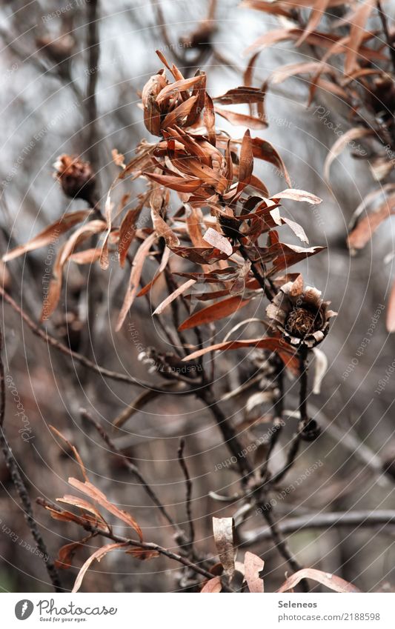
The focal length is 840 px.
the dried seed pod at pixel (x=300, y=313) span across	37 millimeters
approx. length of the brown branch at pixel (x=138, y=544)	123 millimeters
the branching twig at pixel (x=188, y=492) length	69 millimeters
